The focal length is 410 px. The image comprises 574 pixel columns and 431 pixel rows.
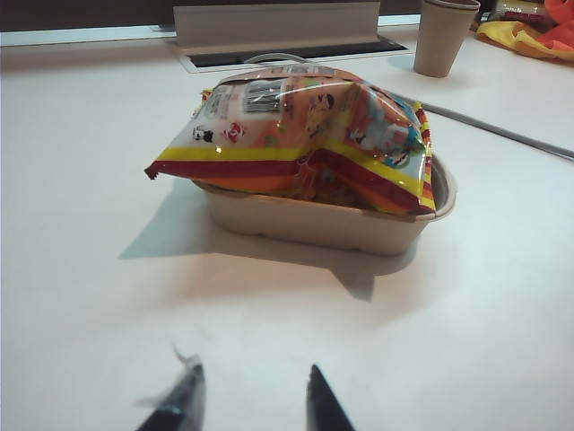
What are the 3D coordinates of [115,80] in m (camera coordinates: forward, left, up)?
(0.498, 0.218, 0.166)

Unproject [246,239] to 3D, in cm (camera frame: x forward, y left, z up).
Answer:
(29.6, 3.5, -1.7)

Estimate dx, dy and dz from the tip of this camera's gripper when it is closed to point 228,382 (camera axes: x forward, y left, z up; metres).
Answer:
(0.116, 0.025, -0.048)

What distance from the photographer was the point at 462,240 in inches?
12.43

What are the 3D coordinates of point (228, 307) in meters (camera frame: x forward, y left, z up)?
(0.248, 0.040, -0.055)

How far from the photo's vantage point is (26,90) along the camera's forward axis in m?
0.46

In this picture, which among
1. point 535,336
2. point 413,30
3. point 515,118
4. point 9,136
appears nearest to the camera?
point 535,336

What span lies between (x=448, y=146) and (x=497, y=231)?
0.14 metres

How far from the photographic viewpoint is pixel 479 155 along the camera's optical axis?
1.392ft

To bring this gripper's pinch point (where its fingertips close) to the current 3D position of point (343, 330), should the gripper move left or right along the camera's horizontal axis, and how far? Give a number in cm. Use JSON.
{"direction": "right", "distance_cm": 3.8}

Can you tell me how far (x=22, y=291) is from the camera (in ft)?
0.80

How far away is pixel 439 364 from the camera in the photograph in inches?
9.04

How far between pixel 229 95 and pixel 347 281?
0.461 ft

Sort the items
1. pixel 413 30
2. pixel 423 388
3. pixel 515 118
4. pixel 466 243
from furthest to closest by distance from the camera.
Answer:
pixel 413 30
pixel 515 118
pixel 466 243
pixel 423 388

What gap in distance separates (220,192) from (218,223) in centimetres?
4.7

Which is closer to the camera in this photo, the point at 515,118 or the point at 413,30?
the point at 515,118

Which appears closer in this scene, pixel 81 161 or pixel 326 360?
pixel 326 360

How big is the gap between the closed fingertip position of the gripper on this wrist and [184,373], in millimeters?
135

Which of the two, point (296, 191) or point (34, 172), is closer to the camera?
point (296, 191)

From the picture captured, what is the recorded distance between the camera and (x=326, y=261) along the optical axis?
0.934 feet

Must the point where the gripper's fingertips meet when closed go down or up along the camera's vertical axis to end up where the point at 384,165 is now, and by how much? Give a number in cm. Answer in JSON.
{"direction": "up", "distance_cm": 6.8}

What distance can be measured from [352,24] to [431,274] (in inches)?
22.79

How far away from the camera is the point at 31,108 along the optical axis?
1.393 ft

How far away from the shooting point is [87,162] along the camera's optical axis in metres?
0.35

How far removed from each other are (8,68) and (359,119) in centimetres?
48.4

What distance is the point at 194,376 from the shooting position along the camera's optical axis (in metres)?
0.21

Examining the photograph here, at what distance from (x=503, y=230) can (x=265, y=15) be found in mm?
502
